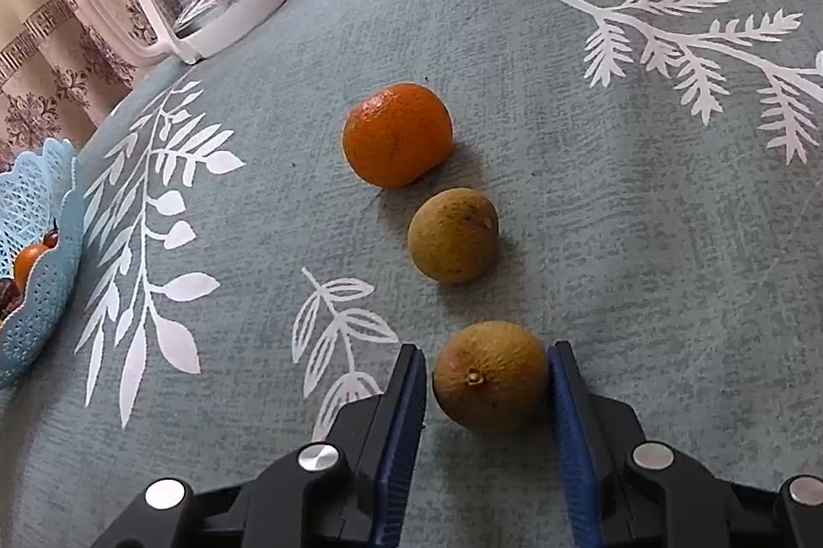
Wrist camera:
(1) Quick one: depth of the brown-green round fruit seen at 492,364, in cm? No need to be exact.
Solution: 11 cm
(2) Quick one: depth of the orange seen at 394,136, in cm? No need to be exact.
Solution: 17 cm
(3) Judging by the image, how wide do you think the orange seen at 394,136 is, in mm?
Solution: 39 mm
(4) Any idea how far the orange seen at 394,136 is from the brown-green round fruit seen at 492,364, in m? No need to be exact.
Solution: 0.09 m
